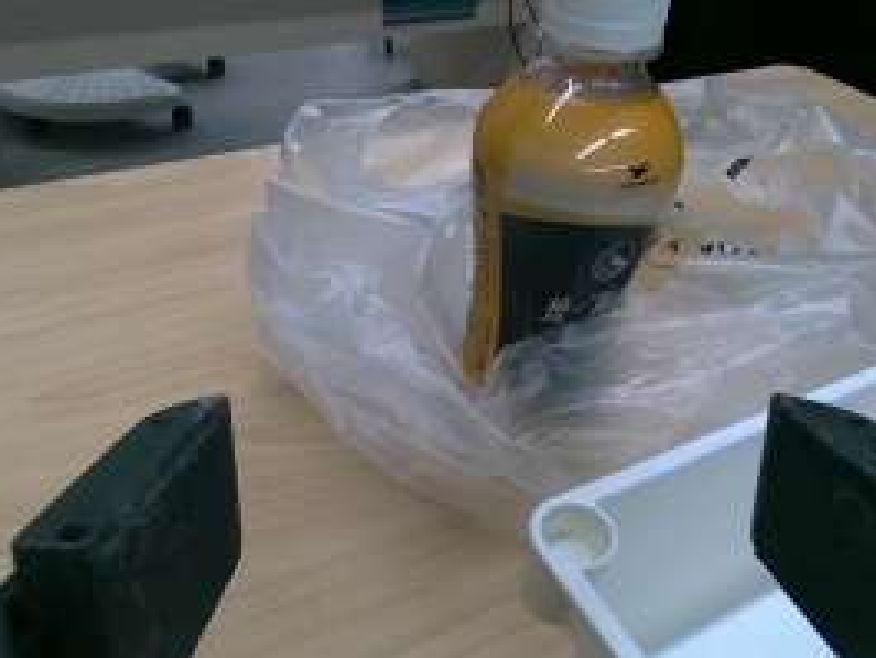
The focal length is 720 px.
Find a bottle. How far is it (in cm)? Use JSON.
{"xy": [576, 140], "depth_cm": 17.7}
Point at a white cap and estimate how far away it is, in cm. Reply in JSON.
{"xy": [616, 34], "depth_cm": 16.7}
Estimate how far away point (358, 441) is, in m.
0.241
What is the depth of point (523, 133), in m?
0.182
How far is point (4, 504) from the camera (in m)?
0.245
